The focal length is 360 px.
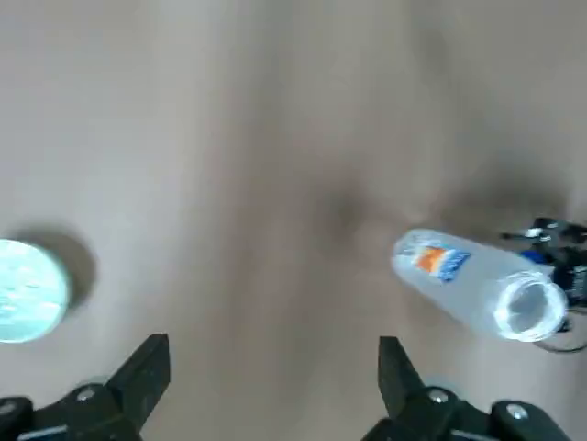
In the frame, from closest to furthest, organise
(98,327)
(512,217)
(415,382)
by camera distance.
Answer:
1. (415,382)
2. (98,327)
3. (512,217)

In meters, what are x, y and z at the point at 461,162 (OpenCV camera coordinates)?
(0.255, -0.097, 0.543)

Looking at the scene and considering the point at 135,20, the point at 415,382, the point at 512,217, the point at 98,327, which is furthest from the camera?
the point at 512,217

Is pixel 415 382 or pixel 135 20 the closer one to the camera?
pixel 415 382

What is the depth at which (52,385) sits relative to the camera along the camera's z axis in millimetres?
526

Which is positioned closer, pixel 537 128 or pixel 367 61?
pixel 367 61

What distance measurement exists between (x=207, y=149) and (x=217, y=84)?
9.2 cm

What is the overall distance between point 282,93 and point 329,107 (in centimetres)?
7.0

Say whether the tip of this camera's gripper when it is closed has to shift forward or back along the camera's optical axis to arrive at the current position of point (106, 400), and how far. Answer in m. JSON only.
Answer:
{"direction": "back", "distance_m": 0.060}

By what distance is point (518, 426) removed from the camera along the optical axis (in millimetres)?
84

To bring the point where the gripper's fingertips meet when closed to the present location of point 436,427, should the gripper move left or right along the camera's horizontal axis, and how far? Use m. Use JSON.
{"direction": "right", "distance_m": 0.041}

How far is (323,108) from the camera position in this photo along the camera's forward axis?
516 millimetres

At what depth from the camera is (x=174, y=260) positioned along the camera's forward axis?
521 millimetres

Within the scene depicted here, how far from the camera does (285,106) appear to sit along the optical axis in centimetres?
51.1

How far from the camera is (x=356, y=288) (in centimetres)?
55.1

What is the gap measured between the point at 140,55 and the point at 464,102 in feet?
1.55

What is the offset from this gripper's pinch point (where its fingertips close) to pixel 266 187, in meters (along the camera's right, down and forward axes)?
(-0.034, -0.106, 0.366)

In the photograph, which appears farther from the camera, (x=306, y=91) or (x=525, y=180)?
(x=525, y=180)

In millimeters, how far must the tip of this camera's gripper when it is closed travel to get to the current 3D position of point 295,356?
427

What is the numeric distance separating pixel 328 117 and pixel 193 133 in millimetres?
196

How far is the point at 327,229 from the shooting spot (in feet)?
1.76

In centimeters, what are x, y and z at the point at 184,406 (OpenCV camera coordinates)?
(-17.1, 28.0, 54.8)

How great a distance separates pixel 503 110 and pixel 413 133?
5.82 inches

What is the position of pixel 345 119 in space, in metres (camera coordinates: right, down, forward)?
(0.073, -0.155, 0.520)

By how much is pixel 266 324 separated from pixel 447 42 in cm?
50.0

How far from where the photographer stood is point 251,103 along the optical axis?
1.660ft

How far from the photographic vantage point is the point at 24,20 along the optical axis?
1.535 ft
